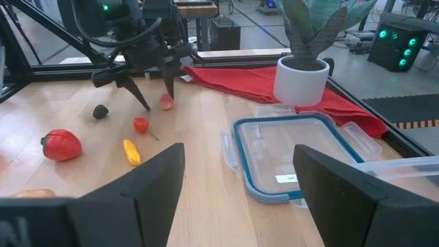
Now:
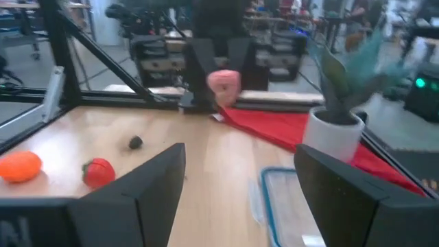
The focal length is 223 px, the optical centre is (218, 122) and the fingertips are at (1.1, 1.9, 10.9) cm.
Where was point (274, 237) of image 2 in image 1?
[249, 181]
